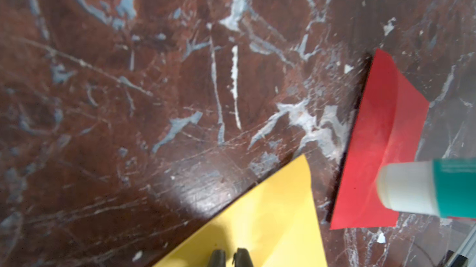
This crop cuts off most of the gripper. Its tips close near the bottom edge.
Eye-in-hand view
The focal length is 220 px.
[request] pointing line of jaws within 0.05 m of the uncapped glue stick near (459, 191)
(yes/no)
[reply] no
